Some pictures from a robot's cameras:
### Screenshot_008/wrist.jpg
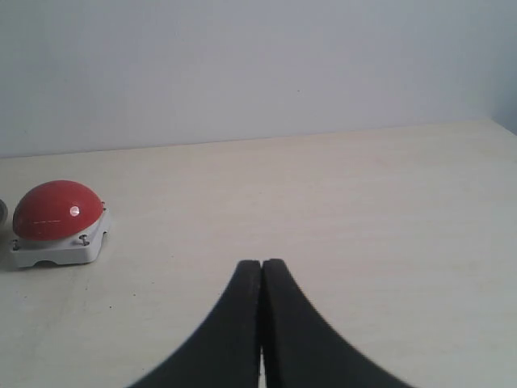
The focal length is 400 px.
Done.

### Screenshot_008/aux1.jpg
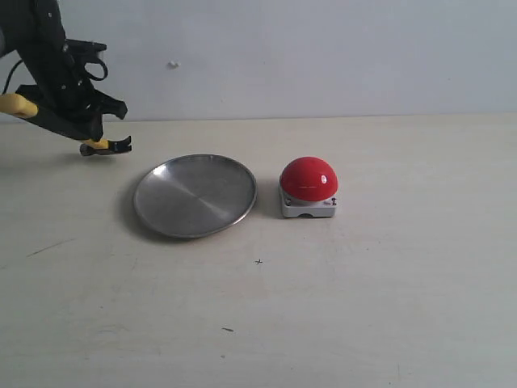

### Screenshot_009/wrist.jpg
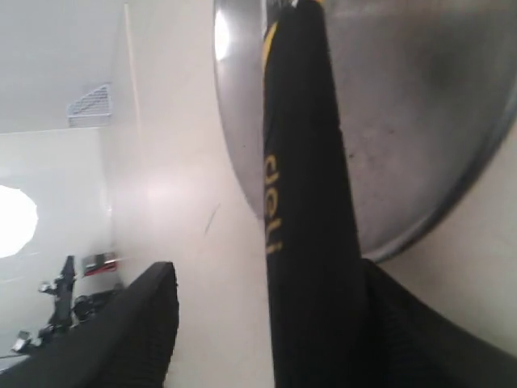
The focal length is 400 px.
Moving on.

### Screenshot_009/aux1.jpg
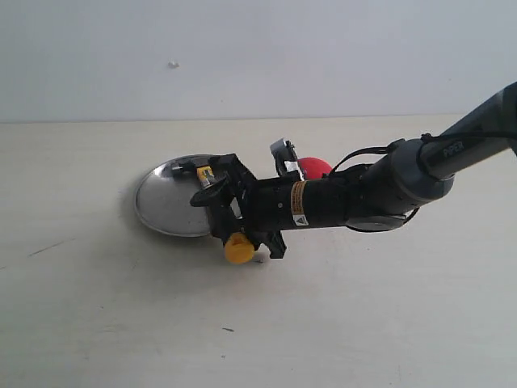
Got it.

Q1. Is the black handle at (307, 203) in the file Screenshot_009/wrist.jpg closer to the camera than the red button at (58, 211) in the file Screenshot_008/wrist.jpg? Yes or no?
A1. yes

